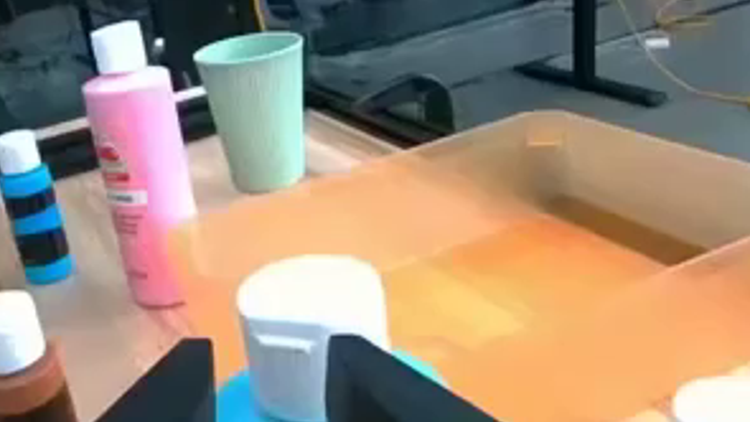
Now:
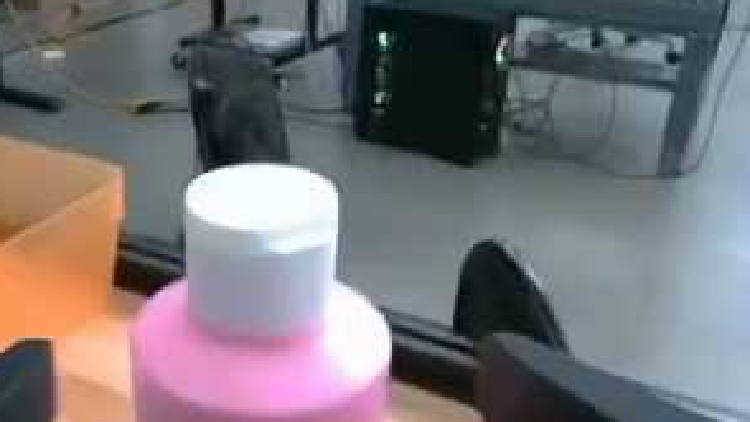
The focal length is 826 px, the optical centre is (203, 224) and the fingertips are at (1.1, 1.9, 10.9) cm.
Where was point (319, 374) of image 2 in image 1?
out of view
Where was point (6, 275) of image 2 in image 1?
[681, 297]
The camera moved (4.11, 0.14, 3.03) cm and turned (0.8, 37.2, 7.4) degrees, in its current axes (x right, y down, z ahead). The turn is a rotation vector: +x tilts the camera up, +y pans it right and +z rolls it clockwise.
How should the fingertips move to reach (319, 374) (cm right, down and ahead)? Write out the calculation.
Match in image 1: out of view, so can't triangulate
Depth by eye: about 13.9 cm
Right of the camera = (x - centre x) * depth / focal length = (319 - 203) * 13.9 / 826 = 2.0 cm
Down from the camera = (y - centre y) * depth / focal length = (374 - 224) * 13.9 / 826 = 2.5 cm
From the fingertips = (right, down, depth) - fingertips = (2.0, 2.5, 13.9) - (1.1, 1.9, 10.9) = (0.9, 0.6, 3.0) cm
If I closed now, would that point be between the fingertips? no
